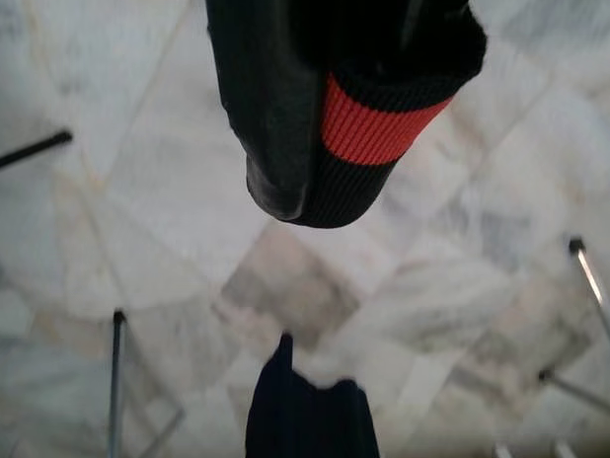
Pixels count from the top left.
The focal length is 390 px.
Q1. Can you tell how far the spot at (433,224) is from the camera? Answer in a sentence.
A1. I'd say 82.0 cm.

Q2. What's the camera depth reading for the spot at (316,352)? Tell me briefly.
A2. About 101.1 cm from the camera.

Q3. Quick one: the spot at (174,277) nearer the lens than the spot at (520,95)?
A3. no

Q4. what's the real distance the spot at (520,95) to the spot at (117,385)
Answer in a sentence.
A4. It comes to 99.9 cm.

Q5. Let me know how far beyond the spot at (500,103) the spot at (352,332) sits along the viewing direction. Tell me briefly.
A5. by 27.6 cm

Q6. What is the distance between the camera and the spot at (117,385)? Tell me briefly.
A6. 86.2 cm.

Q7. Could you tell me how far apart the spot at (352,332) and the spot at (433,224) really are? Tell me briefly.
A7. Close to 34.0 cm.

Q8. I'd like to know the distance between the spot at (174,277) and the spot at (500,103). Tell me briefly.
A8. Estimated: 74.7 cm.

